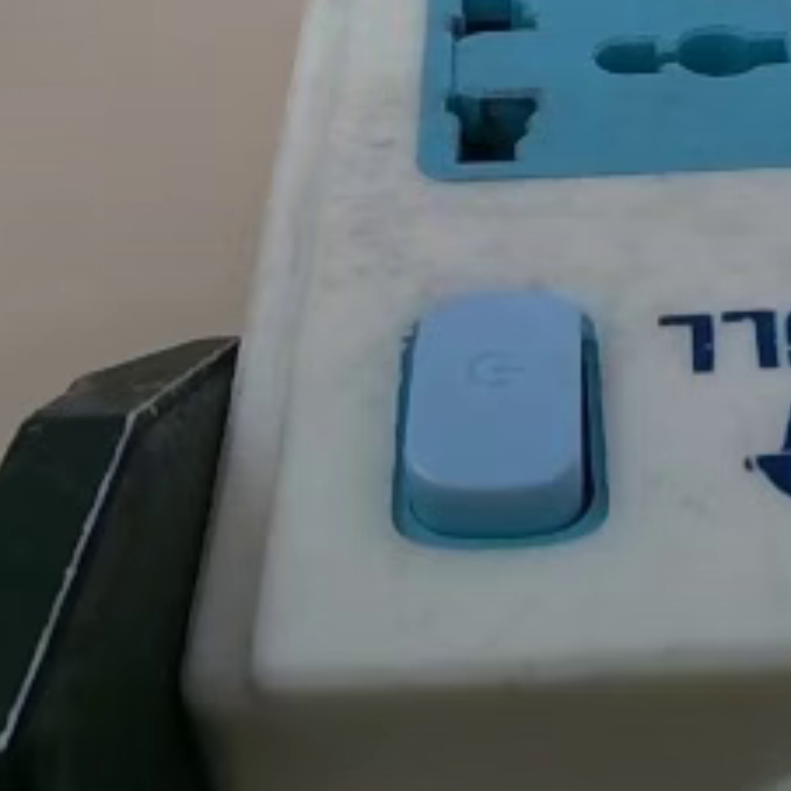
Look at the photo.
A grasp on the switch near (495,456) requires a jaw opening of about 1cm.
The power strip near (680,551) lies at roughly 8cm from the camera.
